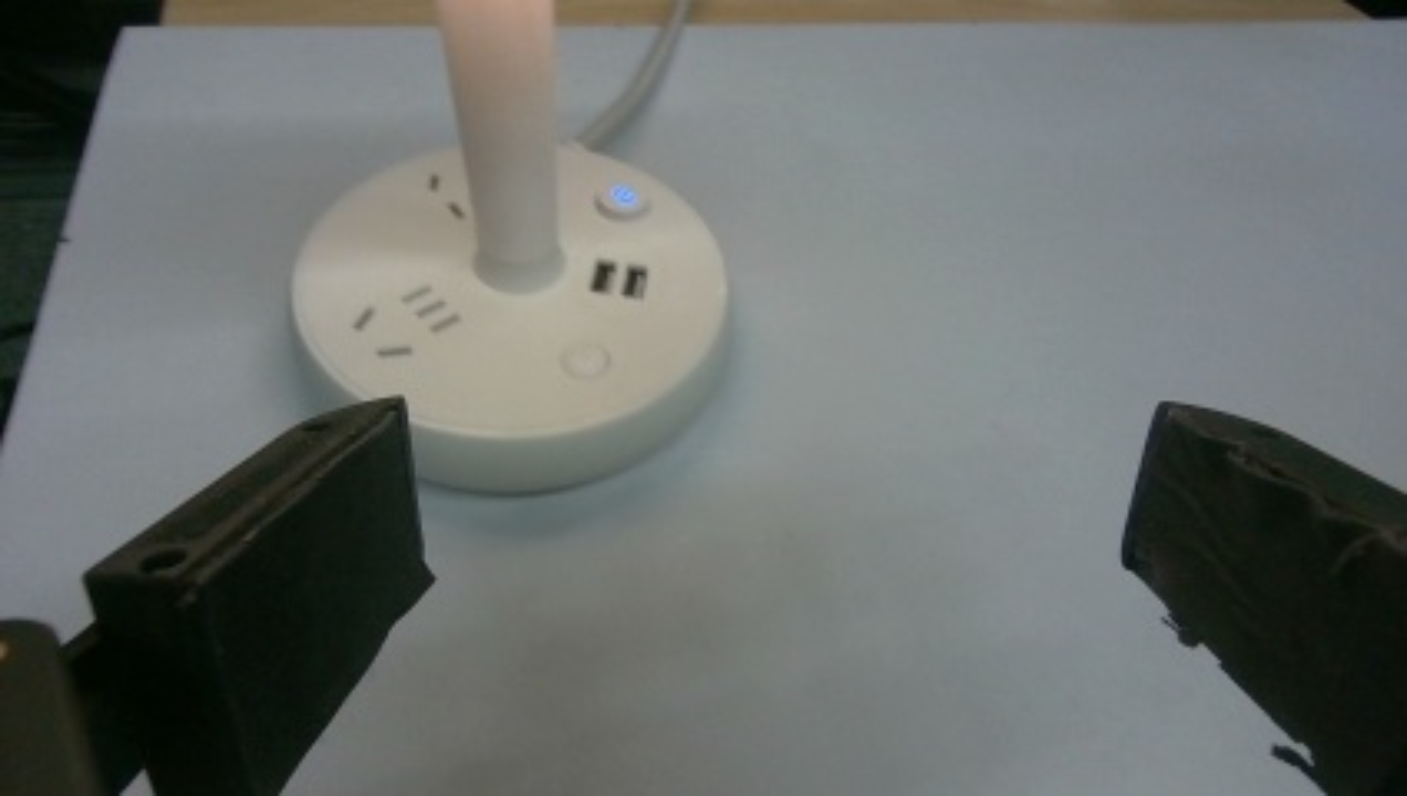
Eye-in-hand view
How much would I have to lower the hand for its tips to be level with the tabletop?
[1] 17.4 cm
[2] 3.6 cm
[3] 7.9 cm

3

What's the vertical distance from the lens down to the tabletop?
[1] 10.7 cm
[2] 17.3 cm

2

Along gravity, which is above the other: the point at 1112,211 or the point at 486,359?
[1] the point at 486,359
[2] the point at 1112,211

1

